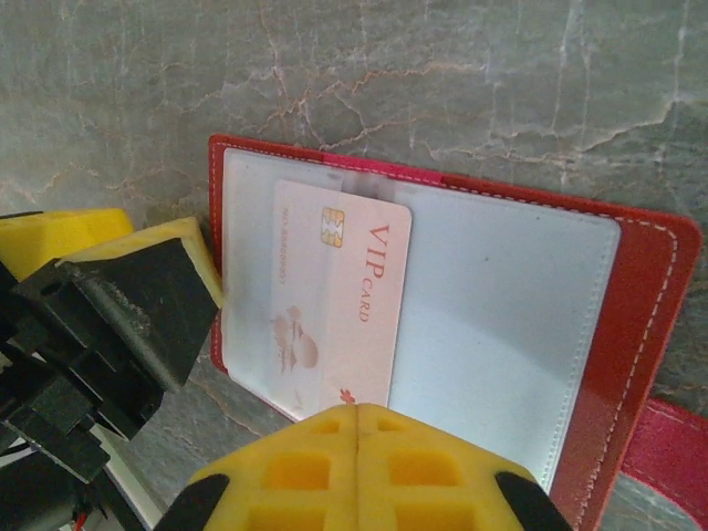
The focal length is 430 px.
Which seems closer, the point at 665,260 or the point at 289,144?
the point at 665,260

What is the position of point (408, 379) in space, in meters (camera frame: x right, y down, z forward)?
(0.016, 0.038, 0.137)

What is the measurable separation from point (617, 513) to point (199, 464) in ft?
0.669

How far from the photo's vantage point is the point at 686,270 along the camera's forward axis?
0.090 meters

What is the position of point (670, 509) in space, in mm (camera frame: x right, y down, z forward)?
(73, 58, 100)

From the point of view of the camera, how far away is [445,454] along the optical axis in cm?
7.0

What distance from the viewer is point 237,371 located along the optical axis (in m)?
0.196

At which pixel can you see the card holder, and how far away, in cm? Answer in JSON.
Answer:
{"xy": [653, 288], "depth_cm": 9.4}

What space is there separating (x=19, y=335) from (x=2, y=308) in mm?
13

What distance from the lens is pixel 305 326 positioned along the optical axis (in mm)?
162

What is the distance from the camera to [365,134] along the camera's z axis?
0.436 feet

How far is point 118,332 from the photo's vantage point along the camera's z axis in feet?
0.466

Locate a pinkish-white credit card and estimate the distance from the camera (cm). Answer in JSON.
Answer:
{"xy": [344, 288], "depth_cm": 14.8}

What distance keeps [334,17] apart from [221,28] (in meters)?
0.056

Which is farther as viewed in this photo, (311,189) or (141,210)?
(141,210)

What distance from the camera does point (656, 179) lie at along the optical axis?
0.298ft

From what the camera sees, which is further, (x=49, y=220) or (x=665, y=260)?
(x=49, y=220)

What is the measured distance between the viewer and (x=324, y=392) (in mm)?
162

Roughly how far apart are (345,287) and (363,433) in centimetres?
7.4
